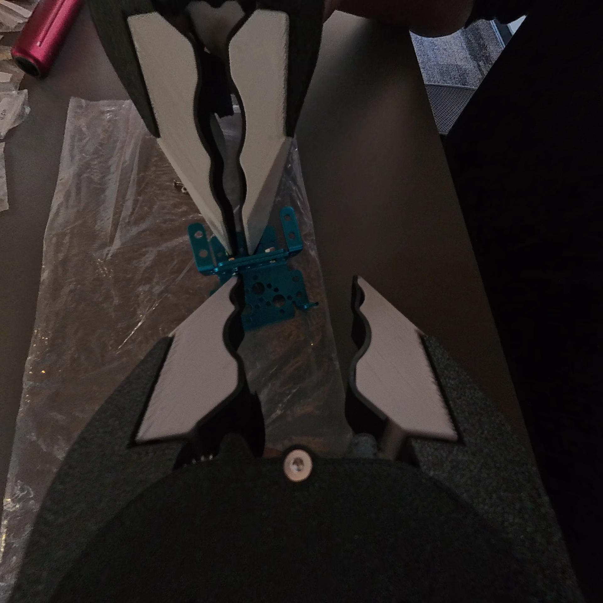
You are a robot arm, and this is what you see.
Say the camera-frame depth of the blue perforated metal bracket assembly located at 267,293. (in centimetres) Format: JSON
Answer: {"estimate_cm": 15.7}
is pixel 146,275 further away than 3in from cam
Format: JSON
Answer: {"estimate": true}
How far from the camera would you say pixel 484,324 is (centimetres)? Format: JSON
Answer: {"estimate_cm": 17.1}
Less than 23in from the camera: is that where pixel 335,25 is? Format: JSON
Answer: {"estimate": true}
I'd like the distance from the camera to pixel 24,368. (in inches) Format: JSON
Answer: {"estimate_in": 5.6}
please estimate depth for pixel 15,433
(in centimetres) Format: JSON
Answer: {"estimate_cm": 13.2}
